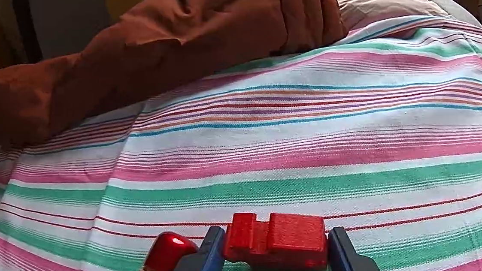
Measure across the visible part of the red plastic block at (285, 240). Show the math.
True size ~ 4.2 cm
Endpoints: (225, 237), (326, 243)
Apparent size = sqrt((326 - 225)**2 + (243 - 237)**2) = 101 px
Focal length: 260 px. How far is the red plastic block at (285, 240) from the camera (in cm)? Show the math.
Distance = focal length * true size / apparent size = 260 * 4.2 / 101 = 10.8 cm
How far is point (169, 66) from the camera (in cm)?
20.6
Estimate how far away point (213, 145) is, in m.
0.172
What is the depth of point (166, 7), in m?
0.214
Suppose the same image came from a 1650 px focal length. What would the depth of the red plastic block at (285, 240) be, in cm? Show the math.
Distance = focal length * true size / apparent size = 1650 * 4.2 / 101 = 68.6 cm
